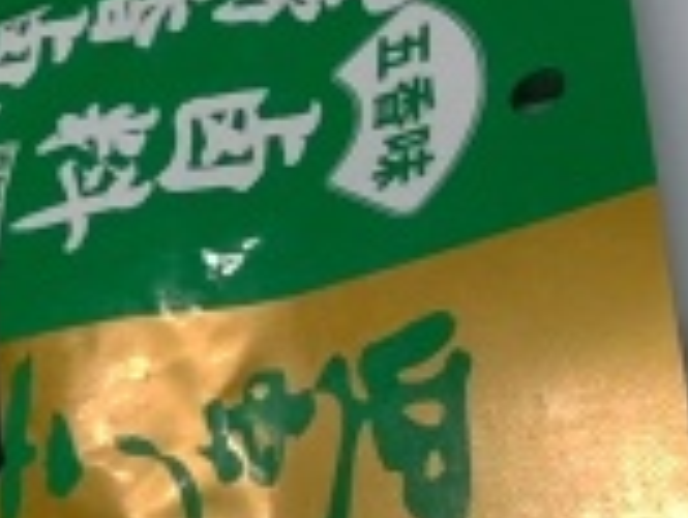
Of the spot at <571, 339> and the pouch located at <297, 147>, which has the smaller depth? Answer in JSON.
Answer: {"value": "spot at <571, 339>"}
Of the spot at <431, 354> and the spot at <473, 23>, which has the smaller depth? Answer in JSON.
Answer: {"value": "spot at <431, 354>"}
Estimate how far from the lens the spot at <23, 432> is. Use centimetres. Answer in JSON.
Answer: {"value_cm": 15.7}
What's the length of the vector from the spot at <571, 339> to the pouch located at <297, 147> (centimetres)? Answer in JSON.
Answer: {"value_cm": 5.7}
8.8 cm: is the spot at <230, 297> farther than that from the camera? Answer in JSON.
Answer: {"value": true}
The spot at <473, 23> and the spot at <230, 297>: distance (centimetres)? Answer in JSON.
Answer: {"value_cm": 5.3}
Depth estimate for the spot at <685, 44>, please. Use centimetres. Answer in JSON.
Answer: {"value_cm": 16.3}
